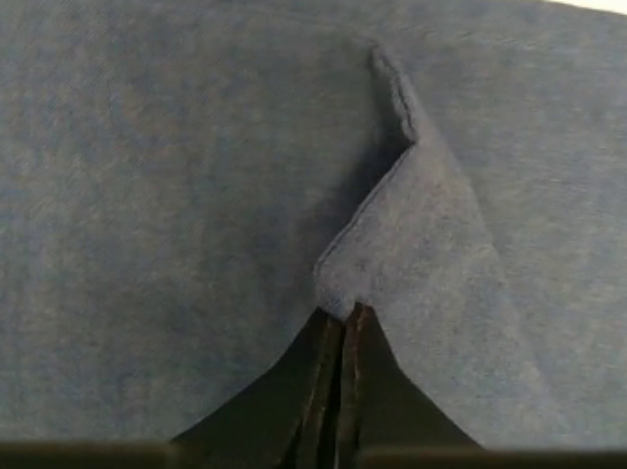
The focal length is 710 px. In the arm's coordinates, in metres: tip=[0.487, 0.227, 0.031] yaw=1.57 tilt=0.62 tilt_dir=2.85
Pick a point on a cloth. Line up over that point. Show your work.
Cloth: at (95, 160)
Spot straight below the gripper: (339, 307)
Error right in the picture ~ -0.047 m
Error up in the picture ~ 0.035 m
Picture right, in the arm's axes = (cos(yaw), sin(yaw)) = (cos(1.57), sin(1.57)) = (0.001, 1.000)
Picture up, in the arm's axes = (-sin(yaw), cos(yaw)) = (-1.000, 0.001)
Move = error right * picture right + error up * picture up = -0.047 * (0.001, 1.000) + 0.035 * (-1.000, 0.001) = (-0.035, -0.047) m
New position = tip + move = (0.487, 0.227) + (-0.035, -0.047) = (0.452, 0.180) m
Length of the move = sqrt((-0.035)**2 + (-0.047)**2) = 0.059 m
Lined up before moving (within 0.02 m)? 0.059 >= 0.02, so no
